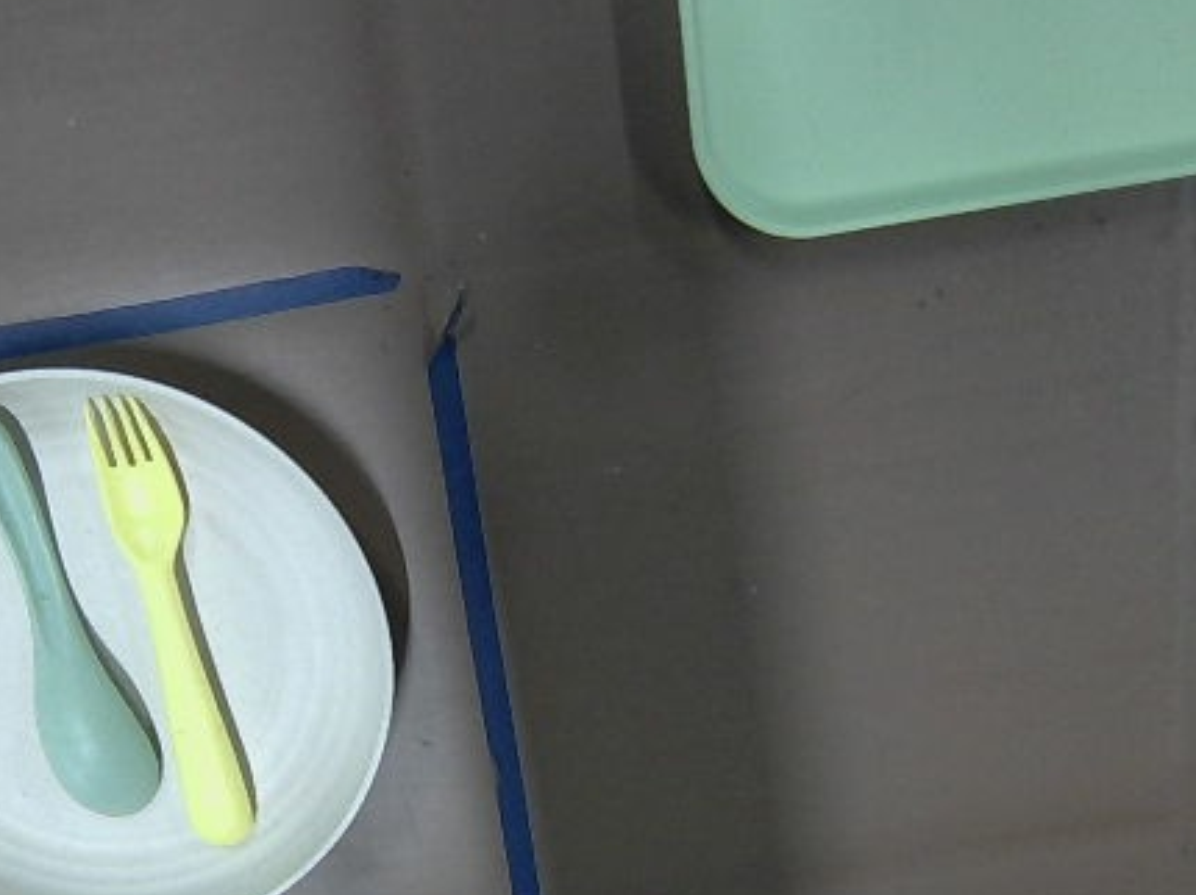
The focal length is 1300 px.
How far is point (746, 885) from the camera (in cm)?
47.4
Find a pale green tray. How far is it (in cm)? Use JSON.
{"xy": [897, 65], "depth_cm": 39.2}
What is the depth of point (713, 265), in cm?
41.0
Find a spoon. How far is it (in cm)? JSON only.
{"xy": [98, 746], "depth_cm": 44.6}
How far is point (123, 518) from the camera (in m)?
0.420
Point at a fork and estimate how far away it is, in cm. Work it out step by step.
Pixel: (134, 468)
Edges: (118, 396), (230, 844)
Span in pixels = √((230 - 118)² + (844 - 396)²) = 462 px
Real span ≈ 15.9 cm
Distance from the camera = focal length × real span / span in pixels = 1300 × 15.9 / 462 = 44.7 cm
